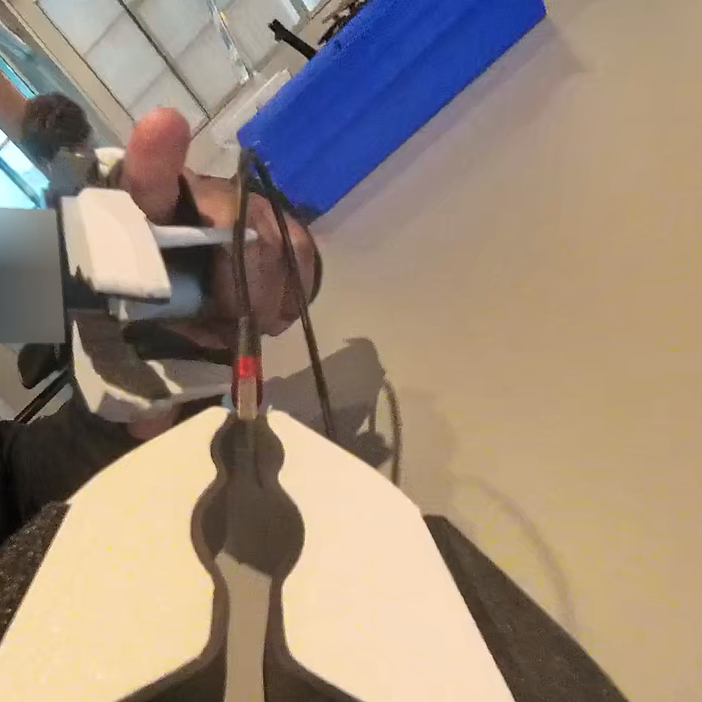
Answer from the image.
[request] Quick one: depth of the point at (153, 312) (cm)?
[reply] I'd say 23.0 centimetres.
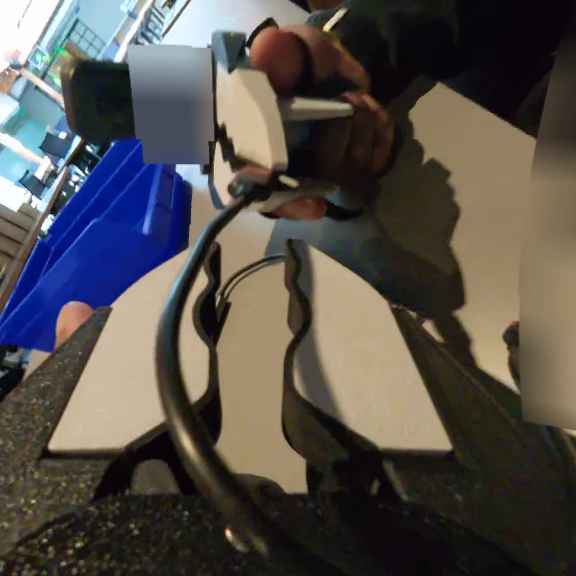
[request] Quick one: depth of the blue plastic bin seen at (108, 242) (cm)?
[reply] I'd say 37.0 centimetres.
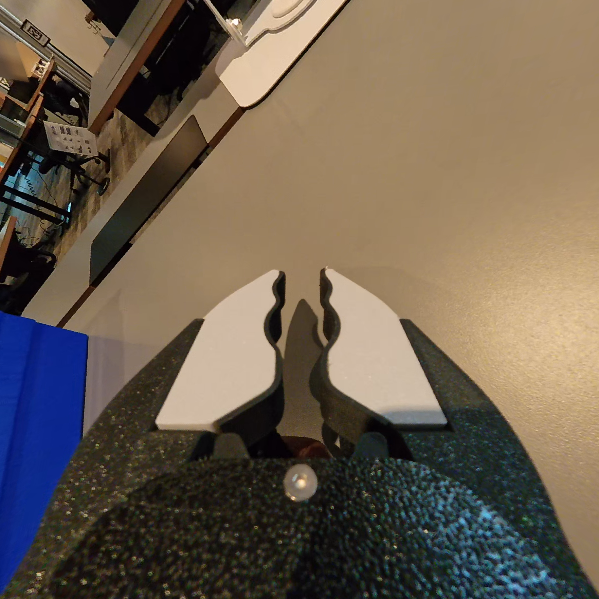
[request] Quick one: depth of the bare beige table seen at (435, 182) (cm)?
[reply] I'd say 14.2 centimetres.
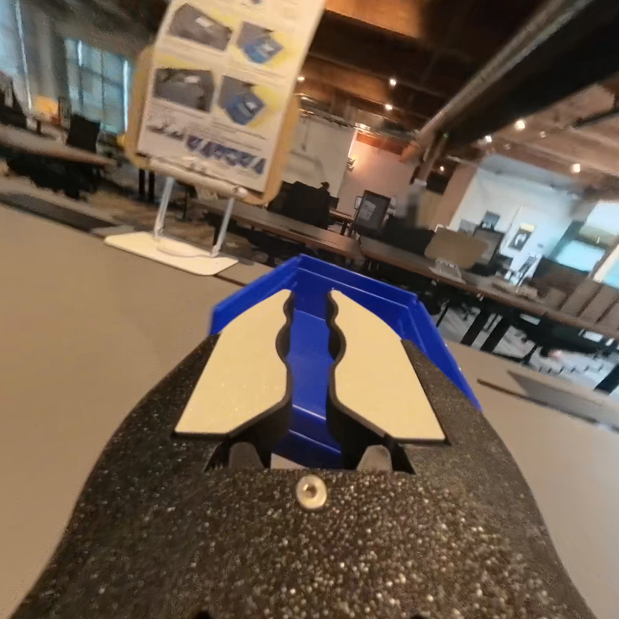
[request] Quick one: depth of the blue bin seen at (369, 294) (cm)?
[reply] I'd say 44.2 centimetres.
